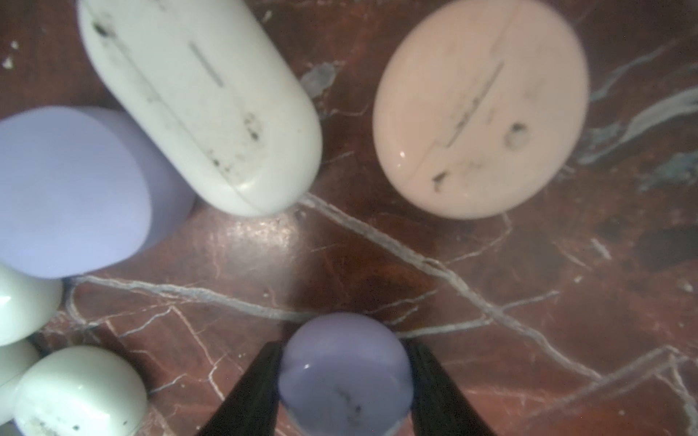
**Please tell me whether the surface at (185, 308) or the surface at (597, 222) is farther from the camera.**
the surface at (185, 308)

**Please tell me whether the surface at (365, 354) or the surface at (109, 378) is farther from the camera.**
the surface at (109, 378)

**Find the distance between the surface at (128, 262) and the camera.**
3.9 in

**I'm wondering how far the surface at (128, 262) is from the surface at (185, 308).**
1.1 in

